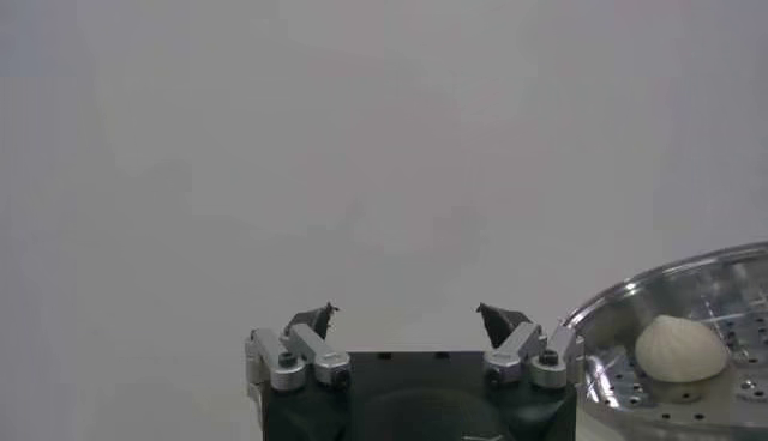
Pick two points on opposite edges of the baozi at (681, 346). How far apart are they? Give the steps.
Actual size: about 6.4 cm
Opposite edges: (677, 382), (686, 318)
Apparent size = sqrt((686 - 677)^2 + (382 - 318)^2) = 65 px
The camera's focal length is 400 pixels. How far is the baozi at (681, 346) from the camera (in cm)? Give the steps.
Depth = focal length * actual size / apparent size = 400 * 6.4 / 65 = 39.4 cm
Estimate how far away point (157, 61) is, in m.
0.530
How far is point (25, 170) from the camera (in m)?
0.515
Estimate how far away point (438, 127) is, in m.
0.565
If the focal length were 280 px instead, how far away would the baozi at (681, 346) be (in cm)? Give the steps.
Depth = focal length * actual size / apparent size = 280 * 6.4 / 65 = 27.6 cm
